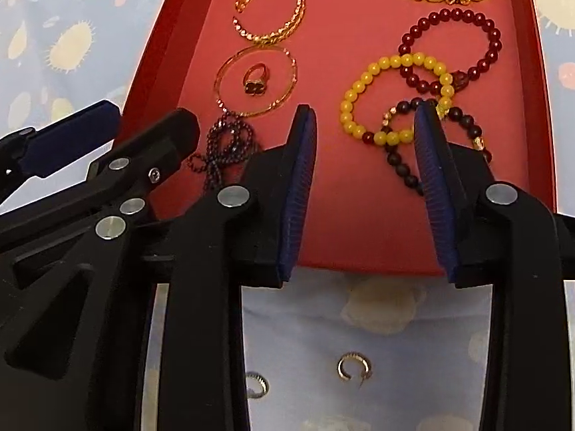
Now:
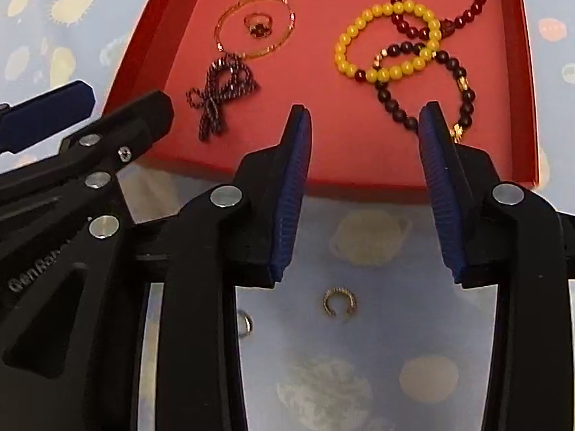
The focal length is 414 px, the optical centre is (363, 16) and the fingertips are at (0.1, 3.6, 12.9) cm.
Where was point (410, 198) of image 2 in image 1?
[423, 272]
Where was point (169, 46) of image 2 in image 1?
[168, 99]
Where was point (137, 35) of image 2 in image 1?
[136, 85]
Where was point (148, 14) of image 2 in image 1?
[146, 62]
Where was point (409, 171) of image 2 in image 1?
[421, 243]
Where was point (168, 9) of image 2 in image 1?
[165, 57]
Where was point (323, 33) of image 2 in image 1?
[327, 87]
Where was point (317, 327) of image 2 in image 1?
[331, 389]
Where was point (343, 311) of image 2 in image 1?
[357, 375]
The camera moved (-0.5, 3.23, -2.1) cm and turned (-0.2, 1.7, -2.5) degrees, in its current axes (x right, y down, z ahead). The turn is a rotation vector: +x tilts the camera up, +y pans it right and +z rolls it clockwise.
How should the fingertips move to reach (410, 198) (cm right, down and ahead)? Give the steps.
Same point in image 1: (423, 272)
Lens distortion: too large to triangulate
Depth ≈ 19.2 cm
Right of the camera ≈ 2.4 cm
Down from the camera ≈ 9.1 cm
Offset = (right, down, depth) − fingertips = (2.4, 9.1, 19.2) − (0.1, 3.6, 12.9) = (2.3, 5.5, 6.3) cm
Is that point where the fingertips would close? no
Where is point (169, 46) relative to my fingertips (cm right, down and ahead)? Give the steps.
Same point in image 1: (168, 99)
Lens distortion: too large to triangulate
Depth ≈ 28.2 cm
Right of the camera ≈ -14.4 cm
Down from the camera ≈ 2.2 cm
Offset = (right, down, depth) − fingertips = (-14.4, 2.2, 28.2) − (0.1, 3.6, 12.9) = (-14.5, -1.4, 15.3) cm
Is that point where the fingertips would close? no
